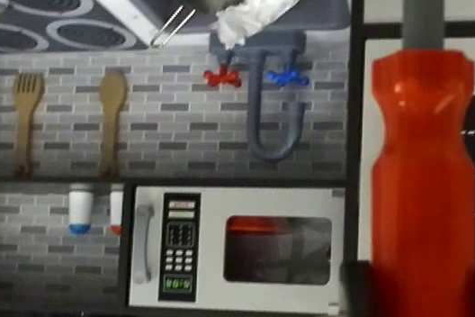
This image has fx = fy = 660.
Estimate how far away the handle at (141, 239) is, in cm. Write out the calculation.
True size ≈ 10.2 cm
Edge pixels: (140, 284), (143, 205)
Apparent size = sqrt((143 - 140)^2 + (284 - 205)^2) = 79 px
Distance = focal length * true size / apparent size = 660 * 10.2 / 79 = 85.2 cm
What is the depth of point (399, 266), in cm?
15.7
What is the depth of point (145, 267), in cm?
84.9
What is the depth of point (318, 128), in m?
0.929
